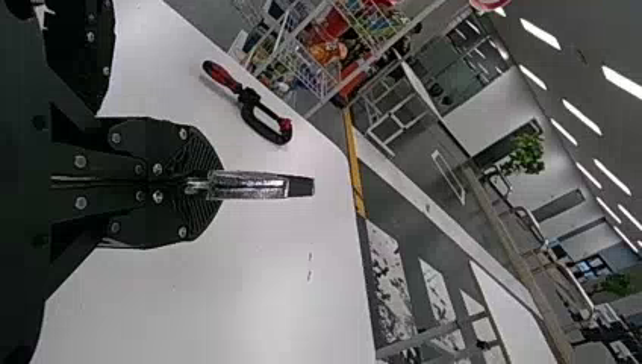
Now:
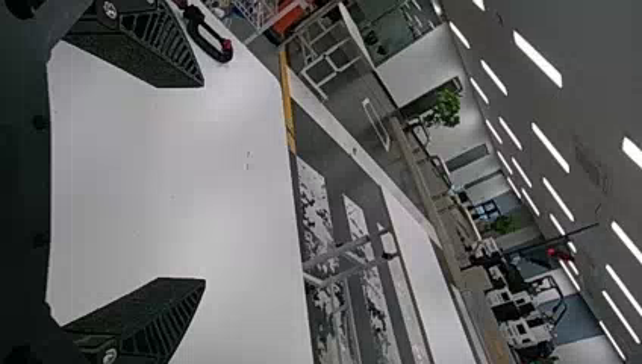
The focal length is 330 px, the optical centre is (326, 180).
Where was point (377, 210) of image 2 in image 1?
[459, 273]
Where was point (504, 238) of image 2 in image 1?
[623, 302]
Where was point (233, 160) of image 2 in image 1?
[291, 269]
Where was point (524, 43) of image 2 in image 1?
[619, 77]
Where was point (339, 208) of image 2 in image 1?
[416, 275]
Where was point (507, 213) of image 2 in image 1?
[622, 270]
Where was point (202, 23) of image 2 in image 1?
[258, 104]
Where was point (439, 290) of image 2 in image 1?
out of view
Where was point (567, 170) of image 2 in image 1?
out of view
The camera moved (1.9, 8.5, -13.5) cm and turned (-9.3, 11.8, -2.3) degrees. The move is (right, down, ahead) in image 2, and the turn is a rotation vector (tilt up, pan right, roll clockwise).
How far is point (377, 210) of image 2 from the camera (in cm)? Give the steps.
Same point in image 1: (459, 273)
Lens distortion: small
With the camera's turn undone = (459, 273) rotated by (9.3, -11.8, 2.3) degrees = (380, 217)
Shift in y = 217 - 210 = 7 px, too small to triangulate
Depth by eye ≈ 393.4 cm
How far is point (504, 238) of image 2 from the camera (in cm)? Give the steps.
Same point in image 1: (623, 302)
Lens distortion: small
With the camera's turn undone = (623, 302) rotated by (9.3, -11.8, 2.3) degrees = (506, 240)
Shift in x = 506 - 504 = 2 px, too small to triangulate
Depth by eye ≈ 896.3 cm
